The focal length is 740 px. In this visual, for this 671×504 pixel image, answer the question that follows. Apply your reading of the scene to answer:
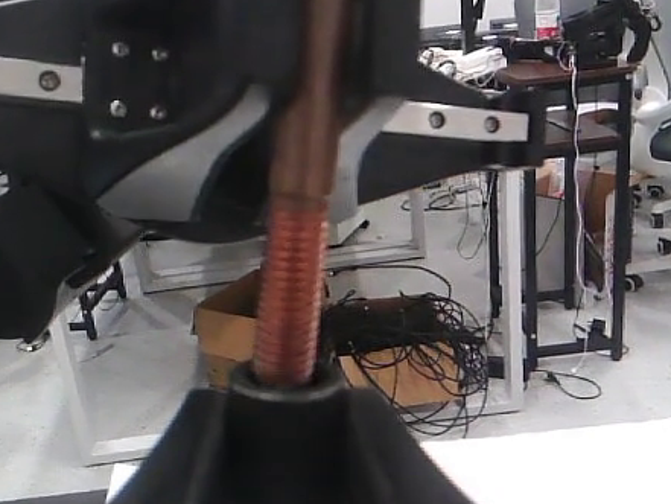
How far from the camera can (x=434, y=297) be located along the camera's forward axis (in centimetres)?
228.6

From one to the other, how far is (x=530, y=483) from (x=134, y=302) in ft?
8.136

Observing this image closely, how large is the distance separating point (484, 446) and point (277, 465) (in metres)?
0.678

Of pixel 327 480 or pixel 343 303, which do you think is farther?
pixel 343 303

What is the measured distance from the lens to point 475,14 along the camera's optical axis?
6.568 feet

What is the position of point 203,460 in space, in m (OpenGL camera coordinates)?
(-0.016, -0.025, -0.091)

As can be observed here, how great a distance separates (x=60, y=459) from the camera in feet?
6.621

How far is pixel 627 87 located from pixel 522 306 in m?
0.643

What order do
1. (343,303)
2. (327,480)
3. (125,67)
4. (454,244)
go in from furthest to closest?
1. (454,244)
2. (343,303)
3. (125,67)
4. (327,480)

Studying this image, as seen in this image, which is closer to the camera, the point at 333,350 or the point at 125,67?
the point at 125,67

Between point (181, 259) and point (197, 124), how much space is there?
319.9 centimetres

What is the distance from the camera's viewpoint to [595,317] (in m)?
2.393

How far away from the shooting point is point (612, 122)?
81.02 inches

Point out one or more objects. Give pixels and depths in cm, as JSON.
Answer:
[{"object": "black sleeve", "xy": [285, 488], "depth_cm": 10.4}]

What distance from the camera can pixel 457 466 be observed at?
721 millimetres

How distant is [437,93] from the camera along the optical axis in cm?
17.4

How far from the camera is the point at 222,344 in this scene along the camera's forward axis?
2.184 metres

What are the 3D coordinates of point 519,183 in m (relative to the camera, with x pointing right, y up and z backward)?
(0.461, 0.173, -1.903)
